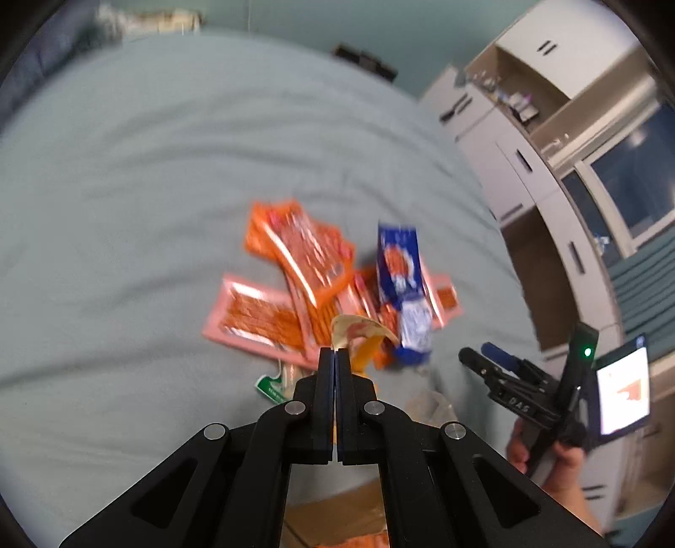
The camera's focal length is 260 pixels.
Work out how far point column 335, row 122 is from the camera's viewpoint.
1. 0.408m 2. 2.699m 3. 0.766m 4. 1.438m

1. 0.408m

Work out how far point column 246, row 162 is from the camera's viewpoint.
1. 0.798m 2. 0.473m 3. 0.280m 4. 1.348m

3. 0.280m

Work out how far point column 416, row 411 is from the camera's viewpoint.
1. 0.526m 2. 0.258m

2. 0.258m

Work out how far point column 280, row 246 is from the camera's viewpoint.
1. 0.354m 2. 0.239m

2. 0.239m

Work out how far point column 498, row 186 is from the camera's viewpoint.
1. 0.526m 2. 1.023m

2. 1.023m

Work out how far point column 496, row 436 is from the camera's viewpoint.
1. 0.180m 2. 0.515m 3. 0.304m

3. 0.304m

